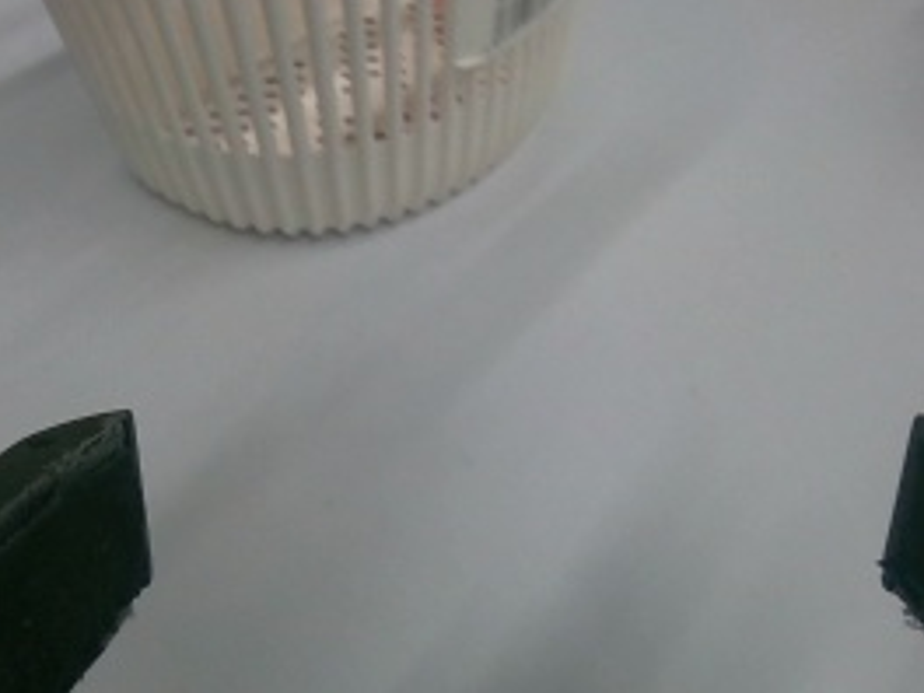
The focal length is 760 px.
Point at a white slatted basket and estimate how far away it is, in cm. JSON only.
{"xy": [302, 113], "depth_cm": 17.5}
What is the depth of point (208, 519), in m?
0.167
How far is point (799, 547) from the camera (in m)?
0.165
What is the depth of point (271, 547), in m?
0.163
